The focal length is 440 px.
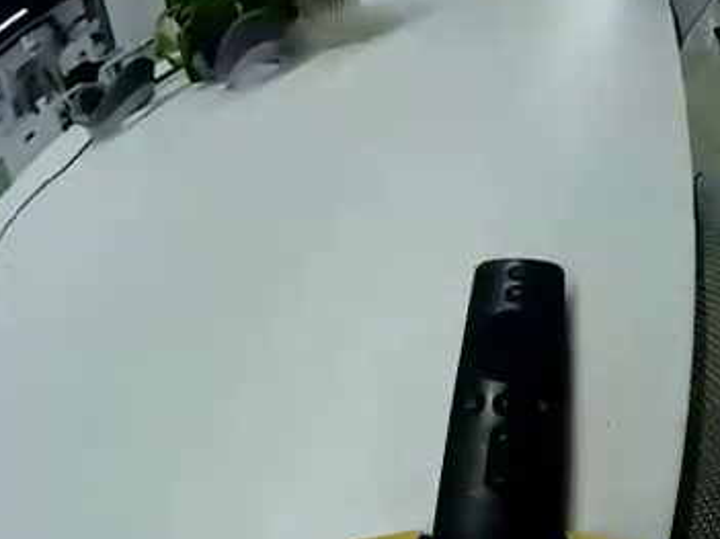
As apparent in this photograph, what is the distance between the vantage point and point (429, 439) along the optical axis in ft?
0.47

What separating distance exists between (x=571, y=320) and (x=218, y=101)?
47.7 cm

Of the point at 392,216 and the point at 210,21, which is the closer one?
the point at 392,216

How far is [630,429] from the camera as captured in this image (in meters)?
0.12

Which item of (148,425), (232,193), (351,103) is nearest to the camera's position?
(148,425)

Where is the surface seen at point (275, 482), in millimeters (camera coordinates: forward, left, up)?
(148, 36, -77)

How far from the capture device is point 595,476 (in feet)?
0.37

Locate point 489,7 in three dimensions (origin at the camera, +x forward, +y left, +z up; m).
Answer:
(0.588, -0.171, 0.431)

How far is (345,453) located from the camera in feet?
0.49

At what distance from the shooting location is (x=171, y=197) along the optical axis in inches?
13.09

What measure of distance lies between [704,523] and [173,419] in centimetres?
22.0

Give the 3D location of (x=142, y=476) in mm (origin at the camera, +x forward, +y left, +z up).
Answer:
(165, 107, -86)

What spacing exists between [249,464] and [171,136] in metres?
0.41

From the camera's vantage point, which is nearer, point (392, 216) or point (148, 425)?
point (148, 425)

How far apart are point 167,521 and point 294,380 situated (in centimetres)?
8.5

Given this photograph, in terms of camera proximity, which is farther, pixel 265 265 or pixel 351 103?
pixel 351 103

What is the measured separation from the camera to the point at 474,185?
238 mm

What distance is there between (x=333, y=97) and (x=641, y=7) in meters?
0.62

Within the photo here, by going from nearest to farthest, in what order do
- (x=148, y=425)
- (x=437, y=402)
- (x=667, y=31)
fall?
(x=437, y=402) → (x=148, y=425) → (x=667, y=31)

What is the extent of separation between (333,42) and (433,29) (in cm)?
13.7

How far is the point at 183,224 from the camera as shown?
29.4cm

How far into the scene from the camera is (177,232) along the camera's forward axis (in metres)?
0.29

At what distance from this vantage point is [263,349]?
7.63 inches
